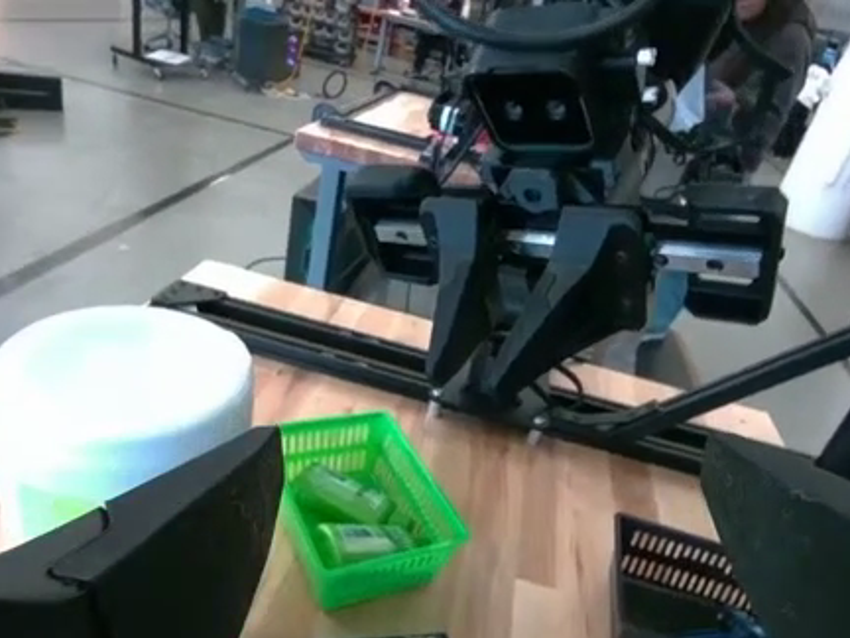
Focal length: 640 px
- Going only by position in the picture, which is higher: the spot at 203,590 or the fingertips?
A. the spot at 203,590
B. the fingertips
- B
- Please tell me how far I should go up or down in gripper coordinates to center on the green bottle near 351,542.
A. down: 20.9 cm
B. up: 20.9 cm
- A
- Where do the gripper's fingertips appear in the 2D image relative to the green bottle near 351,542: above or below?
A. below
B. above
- B
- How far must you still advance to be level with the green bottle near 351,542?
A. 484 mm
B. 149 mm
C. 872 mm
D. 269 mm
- D
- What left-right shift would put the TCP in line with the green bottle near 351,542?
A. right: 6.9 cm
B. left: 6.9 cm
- B
